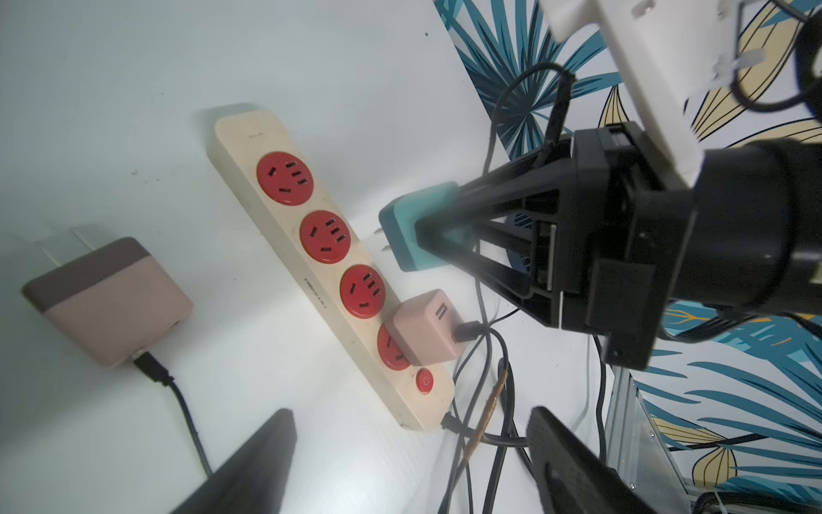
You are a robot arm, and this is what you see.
Is the power strip located at x=258, y=161 leftwards compared to the claw?
A: Yes
B: No
A
How much space is there between your fingertips and the teal plug located at x=400, y=215?
A: 1.5 inches
B: 3.9 inches
C: 2.4 inches
D: 6.3 inches
B
From the tips of the fingers, how far forward along the approach axis is the power strip located at x=258, y=161?
A: 2.4 inches
B: 3.6 inches
C: 5.3 inches
C
